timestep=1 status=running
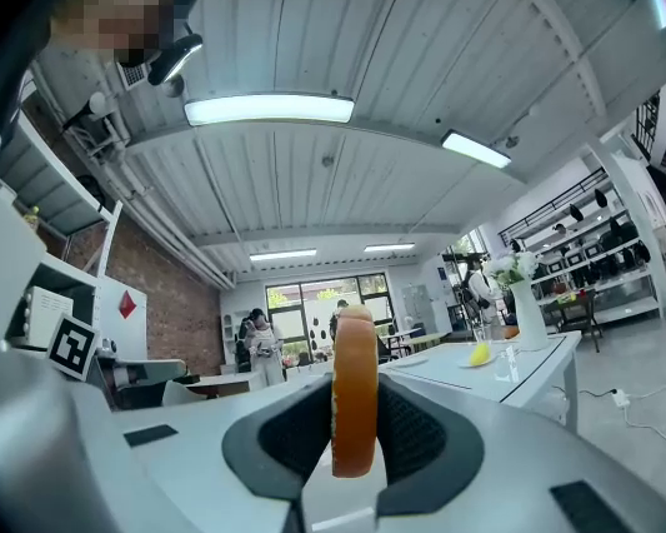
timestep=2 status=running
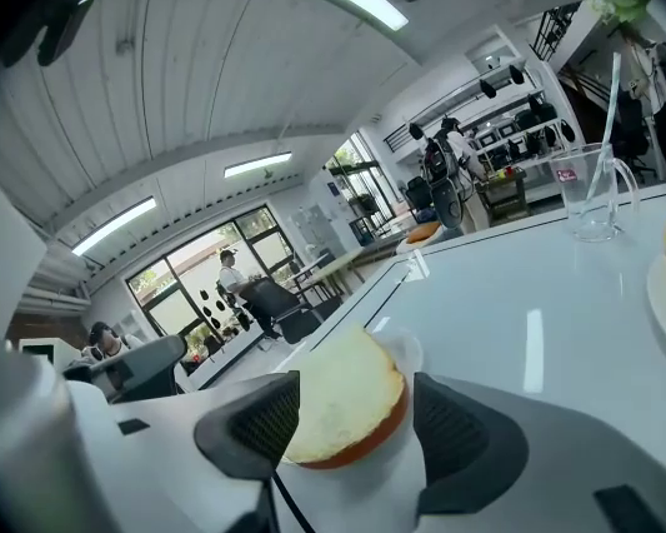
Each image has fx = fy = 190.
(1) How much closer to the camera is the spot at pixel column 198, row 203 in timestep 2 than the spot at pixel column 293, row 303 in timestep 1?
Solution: 1.74 metres
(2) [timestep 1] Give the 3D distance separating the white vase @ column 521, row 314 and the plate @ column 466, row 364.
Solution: 0.26 metres
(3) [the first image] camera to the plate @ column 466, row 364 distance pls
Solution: 0.51 metres
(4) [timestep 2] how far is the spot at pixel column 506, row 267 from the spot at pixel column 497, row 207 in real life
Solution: 2.56 metres
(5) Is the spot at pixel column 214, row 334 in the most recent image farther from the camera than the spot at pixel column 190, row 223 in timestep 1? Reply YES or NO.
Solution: YES
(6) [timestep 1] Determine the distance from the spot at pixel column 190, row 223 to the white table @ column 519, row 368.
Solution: 3.81 metres
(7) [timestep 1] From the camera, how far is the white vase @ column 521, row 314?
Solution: 0.42 metres
